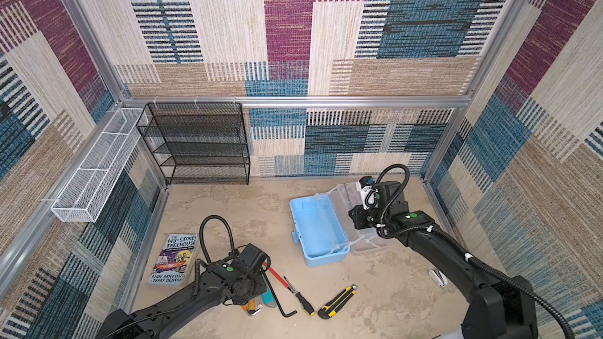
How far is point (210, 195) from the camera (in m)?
1.181
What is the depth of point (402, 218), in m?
0.624
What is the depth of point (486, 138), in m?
0.901
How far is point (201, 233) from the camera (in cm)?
73.1
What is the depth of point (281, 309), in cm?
86.6
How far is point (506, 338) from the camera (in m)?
0.444
